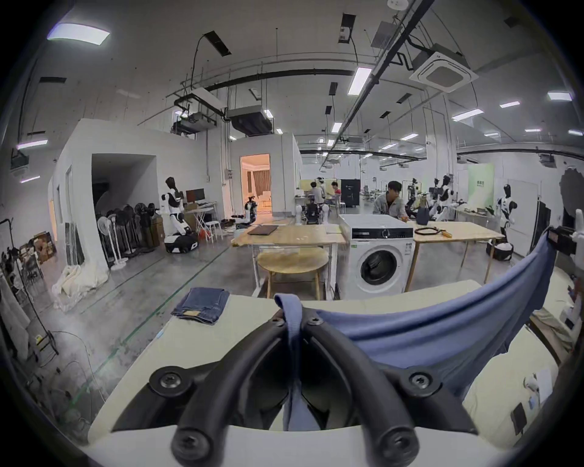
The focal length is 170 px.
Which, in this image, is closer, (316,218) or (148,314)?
(148,314)

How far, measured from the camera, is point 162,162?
3519 millimetres

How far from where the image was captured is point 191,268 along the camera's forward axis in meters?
2.482

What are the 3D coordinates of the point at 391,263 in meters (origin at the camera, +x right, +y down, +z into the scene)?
(0.880, 0.263, 1.374)

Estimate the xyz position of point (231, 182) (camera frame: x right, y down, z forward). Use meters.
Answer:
(-2.247, -1.879, 5.937)

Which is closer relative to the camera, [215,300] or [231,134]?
[215,300]

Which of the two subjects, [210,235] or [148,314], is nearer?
[148,314]

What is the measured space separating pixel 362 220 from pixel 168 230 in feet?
15.301

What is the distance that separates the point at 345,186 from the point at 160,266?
725.0cm

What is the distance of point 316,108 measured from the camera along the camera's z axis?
22.582 ft

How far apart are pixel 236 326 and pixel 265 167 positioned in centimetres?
608.7

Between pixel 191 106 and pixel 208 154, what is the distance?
1801 mm

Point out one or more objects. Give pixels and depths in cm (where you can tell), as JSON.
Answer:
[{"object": "shirt", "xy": [442, 328]}, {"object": "white front-loading washing machine", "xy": [377, 260], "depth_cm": 136.8}]

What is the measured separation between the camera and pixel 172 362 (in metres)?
0.440

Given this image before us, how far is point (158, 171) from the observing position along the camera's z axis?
3438 mm

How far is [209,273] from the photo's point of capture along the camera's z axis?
7.647 ft

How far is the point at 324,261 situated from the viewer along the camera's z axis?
5.524ft

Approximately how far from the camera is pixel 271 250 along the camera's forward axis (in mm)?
1982
